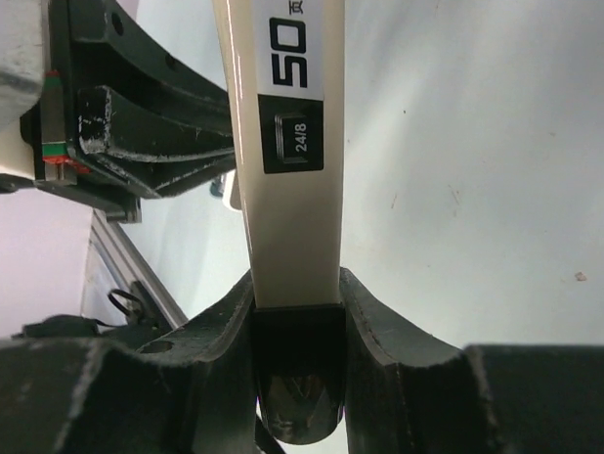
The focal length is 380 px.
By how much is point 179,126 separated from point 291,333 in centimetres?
10.6

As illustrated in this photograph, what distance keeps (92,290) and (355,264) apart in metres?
0.599

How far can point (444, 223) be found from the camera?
0.219m

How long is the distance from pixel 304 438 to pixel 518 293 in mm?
135

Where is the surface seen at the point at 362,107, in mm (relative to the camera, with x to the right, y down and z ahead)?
(40, -81, 256)

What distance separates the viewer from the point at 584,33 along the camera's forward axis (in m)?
0.169

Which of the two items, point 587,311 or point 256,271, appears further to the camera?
point 587,311

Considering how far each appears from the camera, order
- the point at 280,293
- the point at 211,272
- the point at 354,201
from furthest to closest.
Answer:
1. the point at 211,272
2. the point at 354,201
3. the point at 280,293

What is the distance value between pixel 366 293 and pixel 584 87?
14.8cm

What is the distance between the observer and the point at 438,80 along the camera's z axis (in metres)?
0.218

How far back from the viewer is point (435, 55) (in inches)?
8.60

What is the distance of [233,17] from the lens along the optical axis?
0.079 meters

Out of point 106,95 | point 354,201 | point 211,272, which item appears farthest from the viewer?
point 211,272

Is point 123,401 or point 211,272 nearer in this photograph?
point 123,401

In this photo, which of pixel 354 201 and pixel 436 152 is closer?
pixel 436 152

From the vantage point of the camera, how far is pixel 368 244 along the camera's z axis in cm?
25.7

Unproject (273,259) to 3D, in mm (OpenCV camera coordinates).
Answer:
(-8, 8, 102)

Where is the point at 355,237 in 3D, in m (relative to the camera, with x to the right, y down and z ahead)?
(0.036, 0.006, 0.265)

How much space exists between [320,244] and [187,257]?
0.361 meters

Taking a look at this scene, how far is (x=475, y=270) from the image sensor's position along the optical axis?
0.207 meters

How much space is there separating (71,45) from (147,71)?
0.084ft

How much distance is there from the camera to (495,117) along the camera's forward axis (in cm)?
19.7

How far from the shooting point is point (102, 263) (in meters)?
0.641
